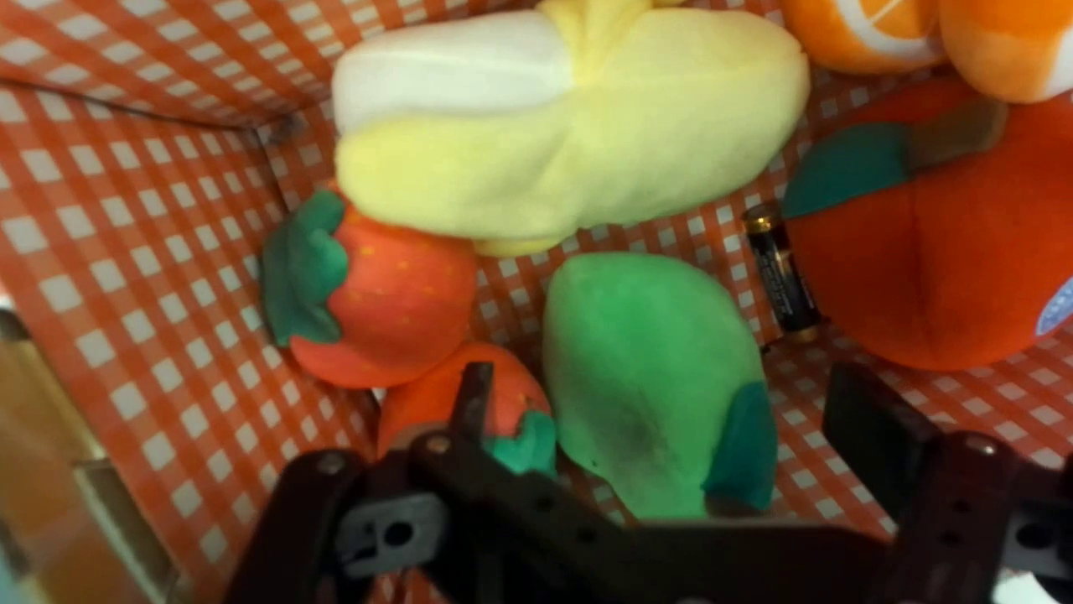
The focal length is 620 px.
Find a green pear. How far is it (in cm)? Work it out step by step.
Pixel: (645, 361)
Endpoints: (548, 395), (764, 375)
Span in the image = √((764 - 548)² + (395 - 375)²) = 217 px
Actual span ≈ 5.6 cm
Depth = focal length × actual span / span in the image = 620 × 5.6 / 217 = 16.0 cm
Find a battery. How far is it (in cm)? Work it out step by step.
Pixel: (780, 273)
Endpoints: (755, 206), (804, 335)
Span in the image = √((804 - 755)² + (335 - 206)²) = 138 px
Actual span ≈ 4.7 cm
Depth = focal length × actual span / span in the image = 620 × 4.7 / 138 = 21.1 cm
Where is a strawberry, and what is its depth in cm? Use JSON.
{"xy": [394, 303], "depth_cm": 13.5}
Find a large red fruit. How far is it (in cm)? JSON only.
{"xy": [922, 252], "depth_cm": 14.3}
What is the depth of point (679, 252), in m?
0.198
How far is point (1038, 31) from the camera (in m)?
0.123
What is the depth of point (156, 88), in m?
0.128
